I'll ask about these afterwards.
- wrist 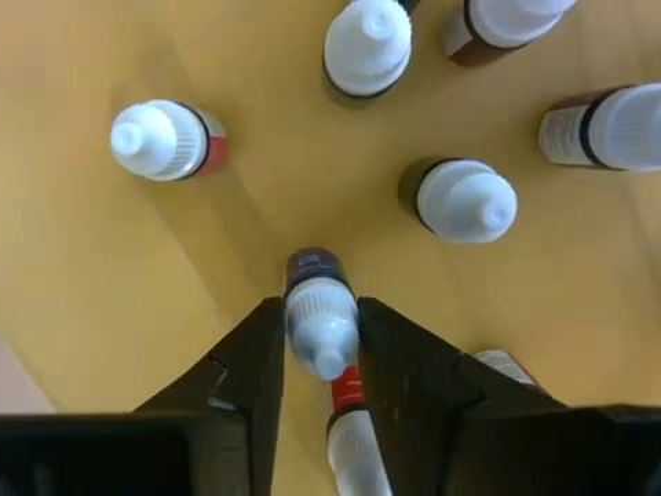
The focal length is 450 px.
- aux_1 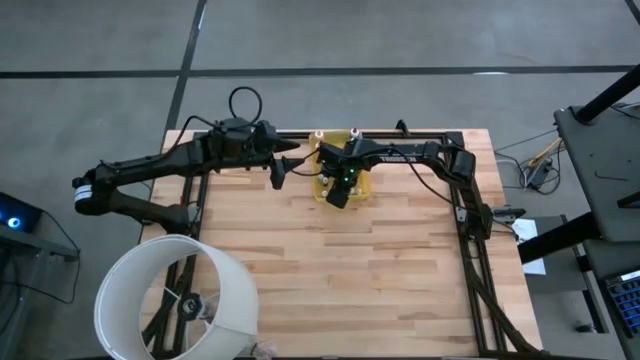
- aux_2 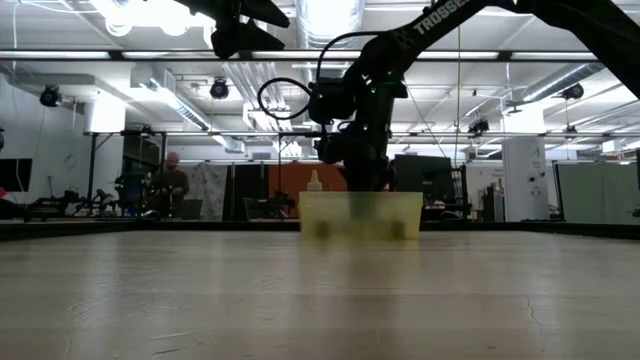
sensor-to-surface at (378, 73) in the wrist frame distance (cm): 9.3
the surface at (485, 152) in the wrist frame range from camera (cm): 13.1
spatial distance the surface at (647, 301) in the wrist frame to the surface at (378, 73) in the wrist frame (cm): 11.0
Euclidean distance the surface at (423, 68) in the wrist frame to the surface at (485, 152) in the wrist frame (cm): 2.9
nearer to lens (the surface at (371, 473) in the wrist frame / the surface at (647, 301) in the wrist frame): surface at (371, 473) in the wrist frame
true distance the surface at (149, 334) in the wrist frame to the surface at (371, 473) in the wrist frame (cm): 8.0
